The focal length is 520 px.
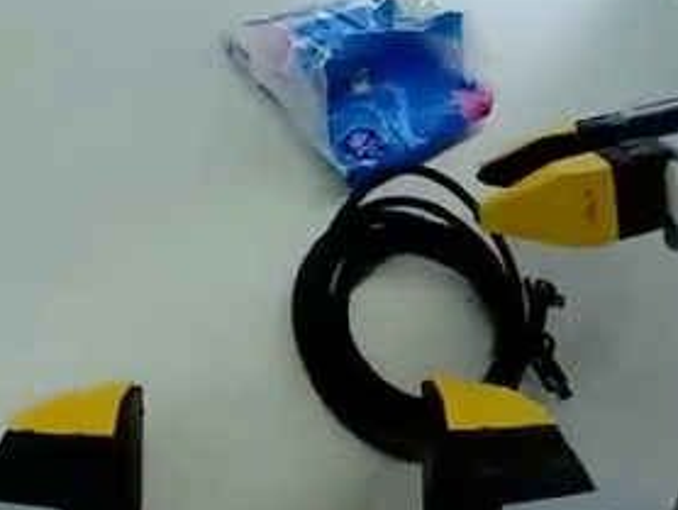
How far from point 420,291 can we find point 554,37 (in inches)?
13.70

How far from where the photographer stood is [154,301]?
0.165m

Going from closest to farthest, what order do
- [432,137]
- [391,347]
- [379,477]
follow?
1. [379,477]
2. [391,347]
3. [432,137]

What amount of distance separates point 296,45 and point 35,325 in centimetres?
15.5

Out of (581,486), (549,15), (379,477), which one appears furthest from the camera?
(549,15)

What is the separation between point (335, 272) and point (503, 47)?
10.76 inches

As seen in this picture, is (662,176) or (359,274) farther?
(359,274)

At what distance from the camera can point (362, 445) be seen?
0.173 m

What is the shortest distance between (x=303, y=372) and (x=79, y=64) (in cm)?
15.9

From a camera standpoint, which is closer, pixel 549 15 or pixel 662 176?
pixel 662 176

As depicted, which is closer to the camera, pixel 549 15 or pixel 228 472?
pixel 228 472

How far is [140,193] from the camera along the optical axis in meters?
0.180

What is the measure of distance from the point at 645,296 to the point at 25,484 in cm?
33.3

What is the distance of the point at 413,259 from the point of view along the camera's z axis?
22.2 centimetres

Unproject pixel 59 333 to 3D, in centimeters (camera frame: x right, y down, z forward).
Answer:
(-8.7, 2.8, 14.5)

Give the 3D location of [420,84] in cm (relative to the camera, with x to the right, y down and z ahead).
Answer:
(4.6, -9.2, 26.9)

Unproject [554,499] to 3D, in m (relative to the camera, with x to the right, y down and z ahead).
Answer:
(0.037, 0.043, 0.076)

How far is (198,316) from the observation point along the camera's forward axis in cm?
17.0

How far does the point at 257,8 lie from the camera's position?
10.25 inches

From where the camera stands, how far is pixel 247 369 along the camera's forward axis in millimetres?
169

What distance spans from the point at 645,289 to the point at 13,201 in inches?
13.66

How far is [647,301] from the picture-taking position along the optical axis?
0.290m

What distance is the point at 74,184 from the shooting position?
0.554 ft
